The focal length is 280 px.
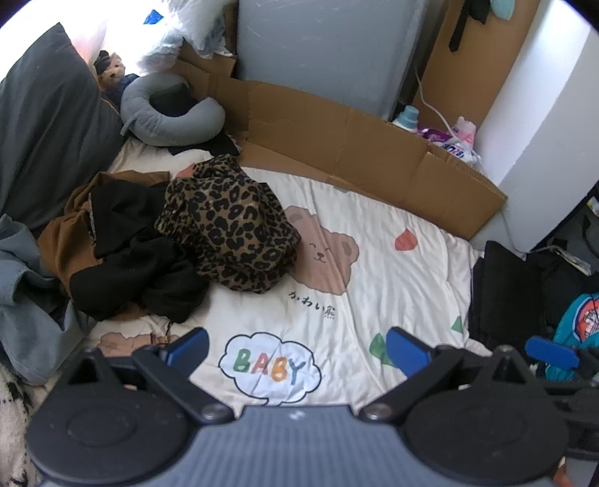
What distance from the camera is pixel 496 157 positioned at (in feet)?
1.861

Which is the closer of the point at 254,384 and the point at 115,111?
the point at 254,384

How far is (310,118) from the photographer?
674 millimetres

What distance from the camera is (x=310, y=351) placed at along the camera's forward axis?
1.662 feet

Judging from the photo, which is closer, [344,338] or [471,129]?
[344,338]

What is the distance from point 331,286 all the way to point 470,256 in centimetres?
42.1

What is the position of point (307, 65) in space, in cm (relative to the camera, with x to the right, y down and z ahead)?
(2.1, -50.1, 57.6)

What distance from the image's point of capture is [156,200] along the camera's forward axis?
1.708ft

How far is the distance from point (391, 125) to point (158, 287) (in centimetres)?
62.2

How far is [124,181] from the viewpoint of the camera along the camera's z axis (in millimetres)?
507

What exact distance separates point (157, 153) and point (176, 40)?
1.107 ft

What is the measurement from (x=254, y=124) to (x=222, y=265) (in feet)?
1.633

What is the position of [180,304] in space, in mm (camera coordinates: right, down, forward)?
(-212, 75, 462)

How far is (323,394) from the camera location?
460mm

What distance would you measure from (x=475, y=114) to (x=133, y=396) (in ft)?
3.389

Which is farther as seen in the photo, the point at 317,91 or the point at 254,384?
the point at 317,91

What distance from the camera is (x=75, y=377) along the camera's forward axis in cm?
6.4

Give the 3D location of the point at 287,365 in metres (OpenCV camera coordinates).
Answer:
(-0.021, 0.190, 0.488)

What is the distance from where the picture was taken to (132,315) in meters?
0.467

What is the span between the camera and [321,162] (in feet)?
2.515

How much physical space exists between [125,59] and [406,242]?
96.6 centimetres
